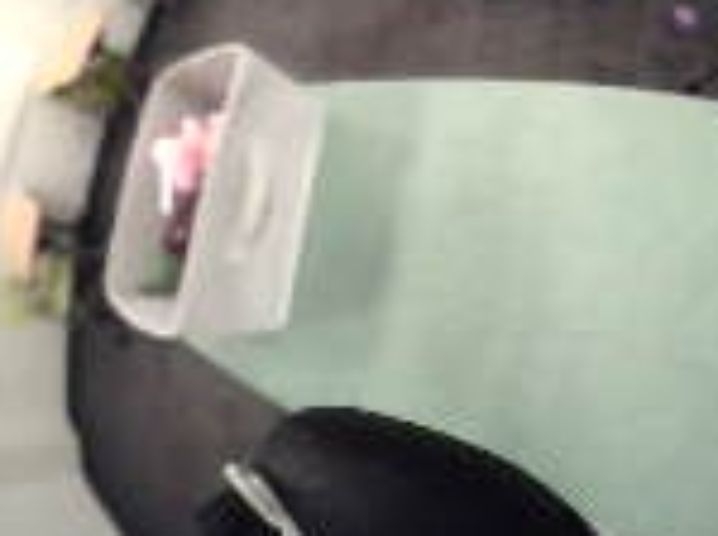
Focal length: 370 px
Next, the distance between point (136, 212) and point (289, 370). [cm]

31.3cm

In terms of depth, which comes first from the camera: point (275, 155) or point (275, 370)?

Point (275, 155)

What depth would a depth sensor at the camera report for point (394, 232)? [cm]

42.5cm

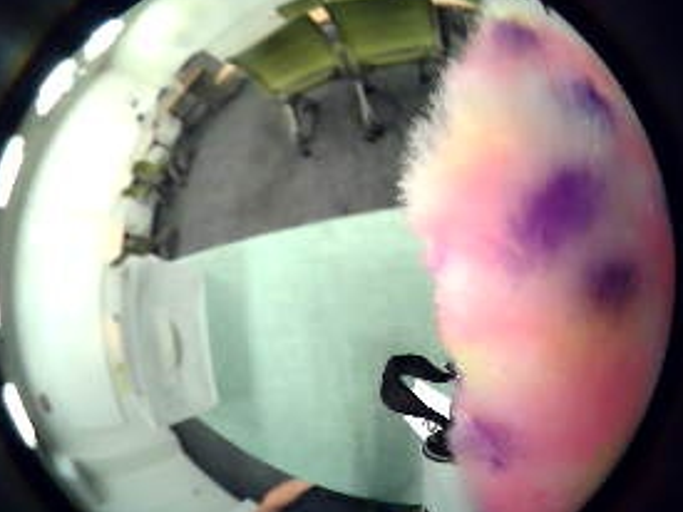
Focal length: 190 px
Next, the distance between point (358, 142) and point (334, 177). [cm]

26.2cm

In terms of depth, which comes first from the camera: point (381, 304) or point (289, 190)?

Point (381, 304)

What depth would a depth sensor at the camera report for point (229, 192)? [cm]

129.5cm

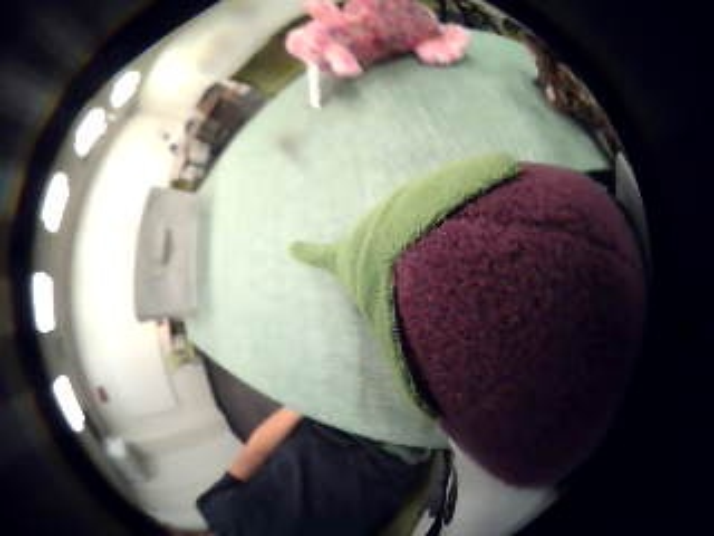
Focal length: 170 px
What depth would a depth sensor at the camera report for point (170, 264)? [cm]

31.4cm

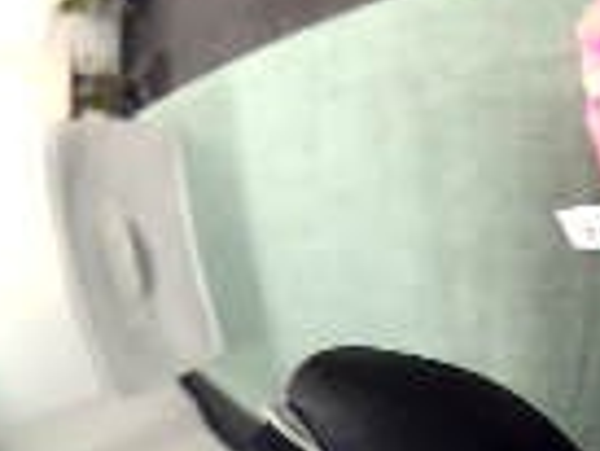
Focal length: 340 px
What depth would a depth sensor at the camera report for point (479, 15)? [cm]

15.0cm

